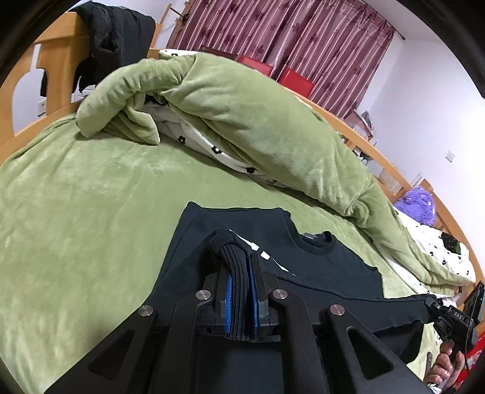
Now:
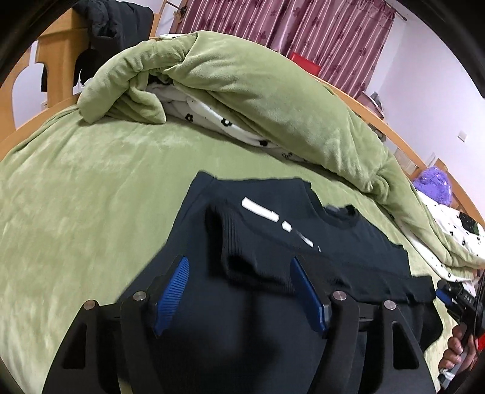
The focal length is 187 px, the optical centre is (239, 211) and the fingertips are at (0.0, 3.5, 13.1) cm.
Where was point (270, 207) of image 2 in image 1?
[251, 238]
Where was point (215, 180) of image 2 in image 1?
[204, 211]
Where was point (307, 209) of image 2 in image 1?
[285, 238]
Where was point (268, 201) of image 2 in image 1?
[250, 231]
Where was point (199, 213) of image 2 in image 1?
[191, 242]
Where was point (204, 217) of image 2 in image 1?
[195, 246]
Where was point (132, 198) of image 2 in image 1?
[130, 223]
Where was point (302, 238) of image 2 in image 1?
[279, 265]
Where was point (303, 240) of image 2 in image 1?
[279, 267]
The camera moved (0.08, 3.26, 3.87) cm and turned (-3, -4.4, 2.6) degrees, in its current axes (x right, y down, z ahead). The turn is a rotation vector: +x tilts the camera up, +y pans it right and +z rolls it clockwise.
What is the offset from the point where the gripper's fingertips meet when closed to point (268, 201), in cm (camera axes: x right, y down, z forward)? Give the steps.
In image 1: (250, 231)
Lens distortion: small
Corrected for the turn = (250, 231) rotated by (3, 4.4, -2.6) degrees = (265, 220)
Shift in y = 220 - 201 = 19 px
Pixels from centre = 220 - 211 = 9 px
Depth = (focal length · move down - pixels from centre · move ahead) / shift = (187 · 3.26 - 9 · 3.87) / 19 = (609.62 - 34.83) / 19 = 574.79 / 19 = 30.3 cm
Right of the camera ≈ 4.8 cm
Down from the camera ≈ -1.5 cm
From the fingertips = (right, down, depth) - fingertips = (4.8, -1.5, 30.3) - (0.0, 3.5, 13.1) = (4.8, -5.0, 17.2) cm
Between the fingers? no
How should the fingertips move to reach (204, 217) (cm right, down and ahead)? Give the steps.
In image 1: (195, 246)
Lens distortion: too large to triangulate
Depth ≈ 23.2 cm
Right of the camera = (x - centre x) · depth / focal length = (204 - 239) · 23.2 / 187 = -4.3 cm
Down from the camera = (y - centre y) · depth / focal length = (217 - 211) · 23.2 / 187 = 0.7 cm
From the fingertips = (right, down, depth) - fingertips = (-4.3, 0.7, 23.2) - (0.0, 3.5, 13.1) = (-4.3, -2.8, 10.1) cm
Between the fingers? no
